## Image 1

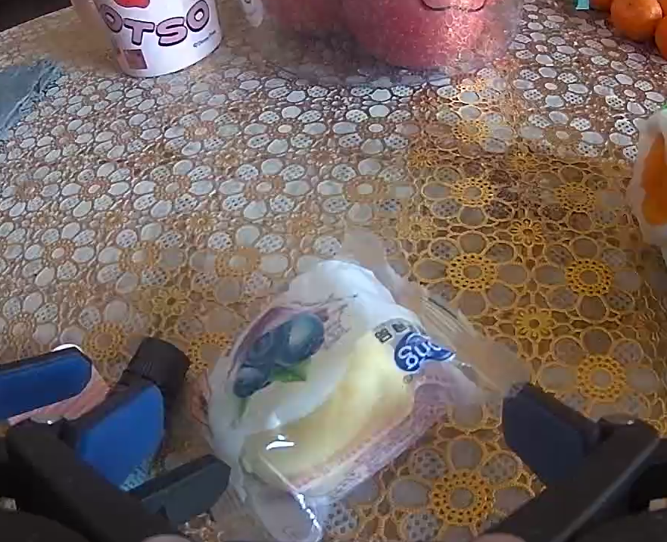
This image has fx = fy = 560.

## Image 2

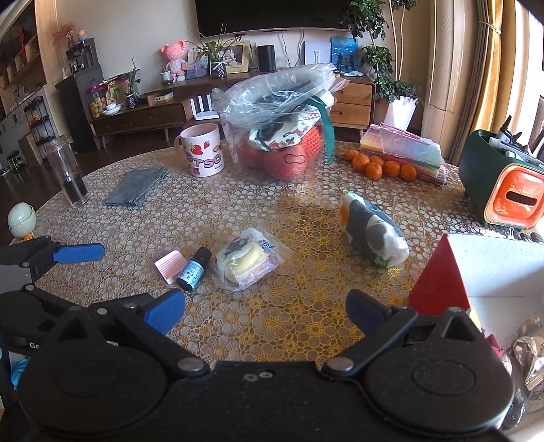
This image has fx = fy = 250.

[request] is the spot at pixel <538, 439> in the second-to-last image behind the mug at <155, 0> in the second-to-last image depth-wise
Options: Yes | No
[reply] No
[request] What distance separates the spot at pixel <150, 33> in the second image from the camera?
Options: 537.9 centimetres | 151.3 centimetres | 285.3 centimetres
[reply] 151.3 centimetres
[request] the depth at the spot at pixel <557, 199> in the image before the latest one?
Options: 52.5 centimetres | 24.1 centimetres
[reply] 24.1 centimetres
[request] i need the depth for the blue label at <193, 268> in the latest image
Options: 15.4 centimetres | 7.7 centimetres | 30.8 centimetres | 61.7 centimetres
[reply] 30.8 centimetres
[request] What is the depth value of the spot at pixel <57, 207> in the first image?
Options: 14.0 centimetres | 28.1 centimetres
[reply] 28.1 centimetres
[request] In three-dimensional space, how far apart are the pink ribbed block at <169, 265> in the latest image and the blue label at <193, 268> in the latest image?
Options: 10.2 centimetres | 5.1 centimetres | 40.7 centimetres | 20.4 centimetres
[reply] 5.1 centimetres
